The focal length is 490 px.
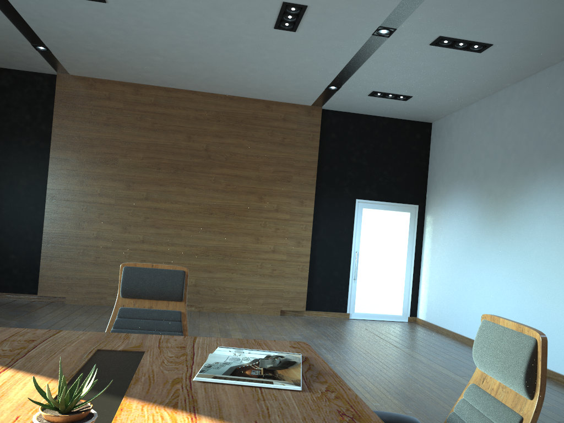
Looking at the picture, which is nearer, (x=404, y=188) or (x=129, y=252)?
(x=129, y=252)

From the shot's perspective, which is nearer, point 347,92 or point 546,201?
point 546,201

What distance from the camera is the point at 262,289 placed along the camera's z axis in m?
8.45

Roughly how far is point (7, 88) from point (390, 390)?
7.42 m

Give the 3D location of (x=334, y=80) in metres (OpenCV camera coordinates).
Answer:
(0.77, -2.25, 7.17)

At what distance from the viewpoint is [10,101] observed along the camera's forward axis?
7.88m

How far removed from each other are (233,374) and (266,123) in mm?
7064

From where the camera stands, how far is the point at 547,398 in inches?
187

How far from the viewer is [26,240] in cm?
793

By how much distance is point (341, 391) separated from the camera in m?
1.77

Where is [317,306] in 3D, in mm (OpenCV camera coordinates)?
(635, 1295, 8718)

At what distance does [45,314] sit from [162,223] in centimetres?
228

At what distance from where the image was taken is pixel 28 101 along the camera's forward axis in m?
7.93

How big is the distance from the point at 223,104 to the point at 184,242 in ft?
7.97

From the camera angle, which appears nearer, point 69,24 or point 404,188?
point 69,24

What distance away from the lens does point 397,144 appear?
8956 millimetres

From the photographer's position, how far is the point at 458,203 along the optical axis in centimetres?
788

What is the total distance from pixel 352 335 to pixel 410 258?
8.05 ft

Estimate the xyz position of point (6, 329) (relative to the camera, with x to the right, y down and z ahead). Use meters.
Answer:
(-1.30, 0.45, 2.31)

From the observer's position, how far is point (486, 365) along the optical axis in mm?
1686

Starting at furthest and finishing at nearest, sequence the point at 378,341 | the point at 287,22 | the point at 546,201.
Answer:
the point at 378,341
the point at 546,201
the point at 287,22

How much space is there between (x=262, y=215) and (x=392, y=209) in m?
2.42

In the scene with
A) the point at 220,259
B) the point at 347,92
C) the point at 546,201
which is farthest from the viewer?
the point at 220,259
